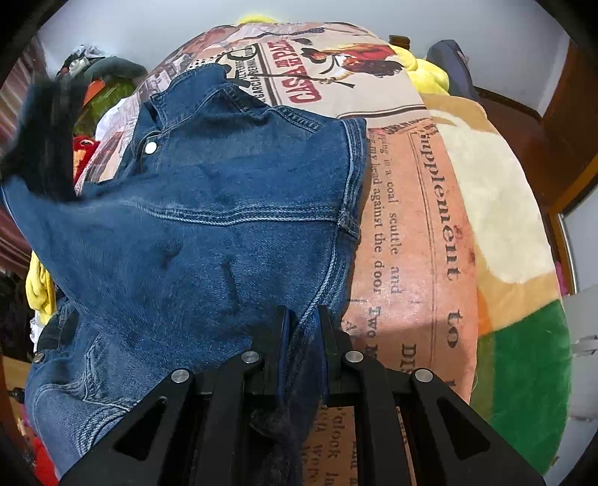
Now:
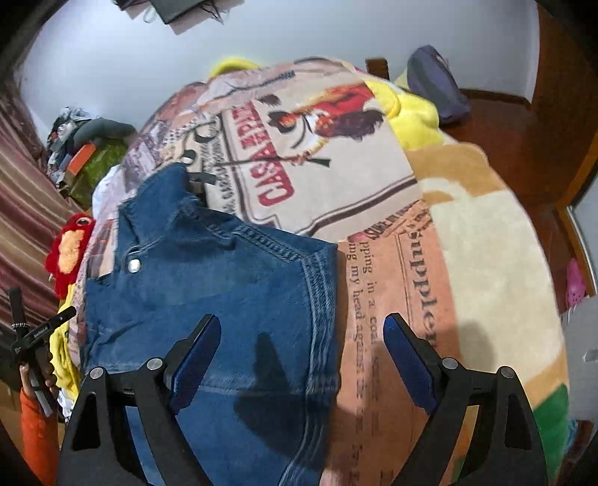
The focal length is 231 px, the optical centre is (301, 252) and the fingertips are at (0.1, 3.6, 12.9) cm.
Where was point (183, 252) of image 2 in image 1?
[211, 129]
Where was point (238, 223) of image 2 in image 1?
[270, 109]
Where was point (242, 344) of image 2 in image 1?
[273, 186]
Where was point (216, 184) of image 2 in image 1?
[249, 87]
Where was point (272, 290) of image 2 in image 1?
[308, 145]
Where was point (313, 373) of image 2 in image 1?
[345, 207]
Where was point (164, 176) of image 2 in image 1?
[201, 71]
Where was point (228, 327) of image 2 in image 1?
[259, 175]
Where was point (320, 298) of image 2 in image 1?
[357, 145]
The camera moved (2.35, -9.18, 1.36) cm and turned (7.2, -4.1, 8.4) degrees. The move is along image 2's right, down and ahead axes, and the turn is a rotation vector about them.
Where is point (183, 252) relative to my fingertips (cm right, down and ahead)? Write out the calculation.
In image 1: (211, 129)
Lens distortion: too large to triangulate
Depth ≈ 21.4 cm
Right of the camera ≈ -12.1 cm
Down from the camera ≈ 0.0 cm
Offset = (right, down, depth) - fingertips = (-12.1, 0.0, 21.4) - (0.1, 3.6, 12.9) = (-12.2, -3.6, 8.5) cm
Between the fingers? no
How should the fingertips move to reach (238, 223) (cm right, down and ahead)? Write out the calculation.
In image 1: (270, 109)
Lens distortion: too large to triangulate
Depth ≈ 21.7 cm
Right of the camera ≈ -6.1 cm
Down from the camera ≈ -2.8 cm
Offset = (right, down, depth) - fingertips = (-6.1, -2.8, 21.7) - (0.1, 3.6, 12.9) = (-6.2, -6.4, 8.8) cm
Between the fingers? no
